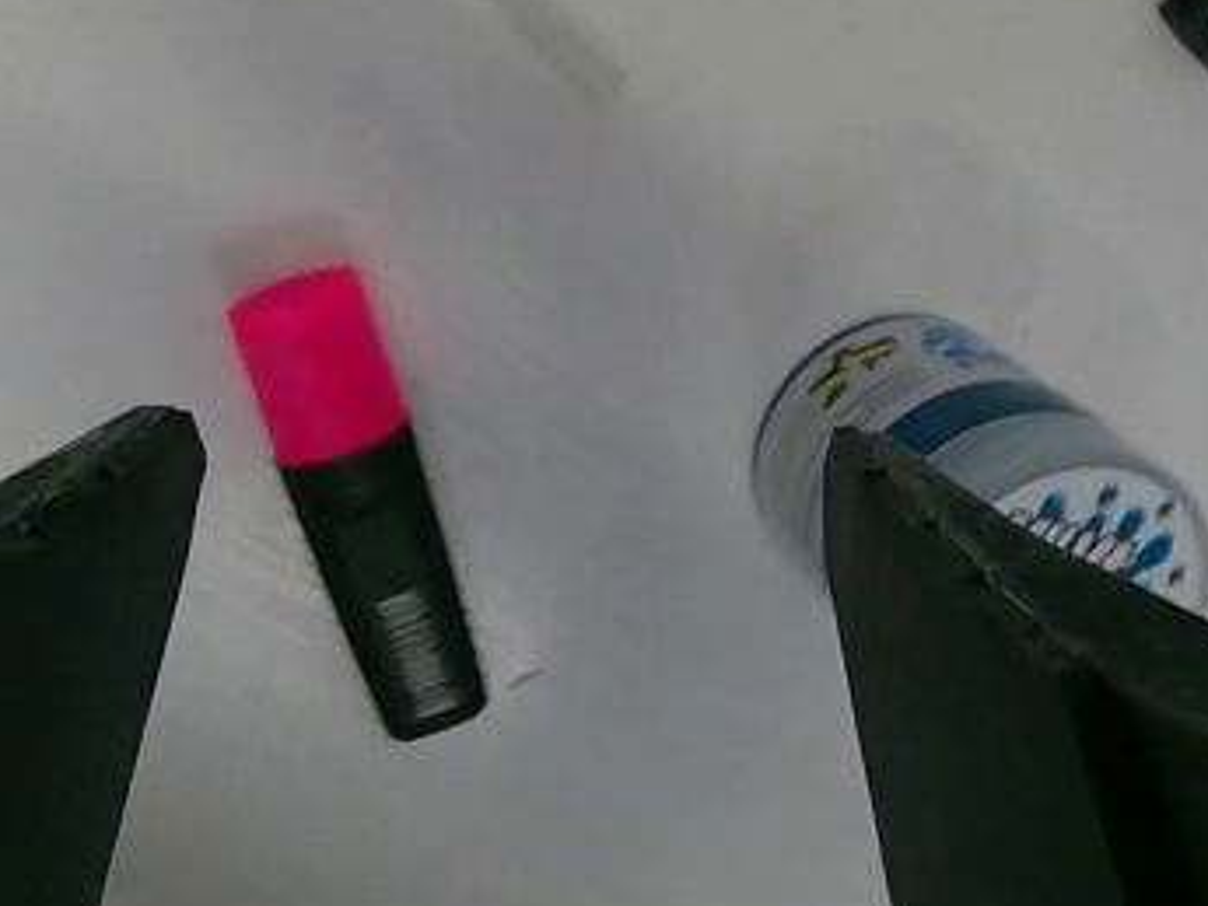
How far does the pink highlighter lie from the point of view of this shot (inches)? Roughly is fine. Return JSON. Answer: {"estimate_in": 10}
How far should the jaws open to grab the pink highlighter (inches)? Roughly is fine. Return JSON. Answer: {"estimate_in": 1}
